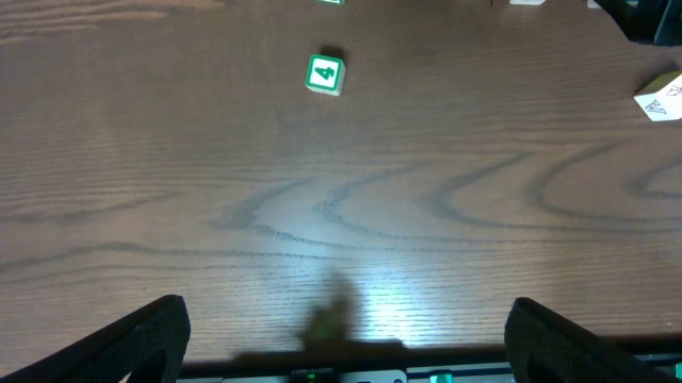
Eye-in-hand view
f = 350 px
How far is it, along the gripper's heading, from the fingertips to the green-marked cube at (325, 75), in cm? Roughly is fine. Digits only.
26
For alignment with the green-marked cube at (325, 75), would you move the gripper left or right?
left
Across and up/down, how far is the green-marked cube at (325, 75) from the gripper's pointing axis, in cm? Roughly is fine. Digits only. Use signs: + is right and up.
[-2, 3]
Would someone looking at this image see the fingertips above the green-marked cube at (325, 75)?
no
